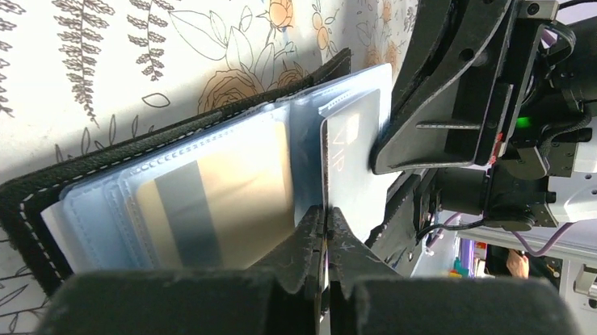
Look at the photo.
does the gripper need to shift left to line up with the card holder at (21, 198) Yes.
